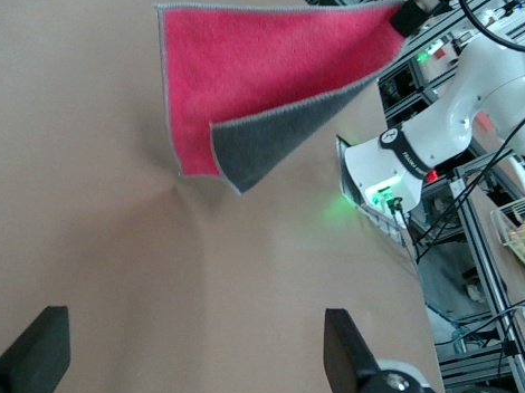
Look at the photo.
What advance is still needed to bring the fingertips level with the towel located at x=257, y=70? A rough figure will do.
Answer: 26 cm.
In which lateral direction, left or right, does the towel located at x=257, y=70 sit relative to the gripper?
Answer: Right.
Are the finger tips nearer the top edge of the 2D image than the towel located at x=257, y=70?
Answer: No.
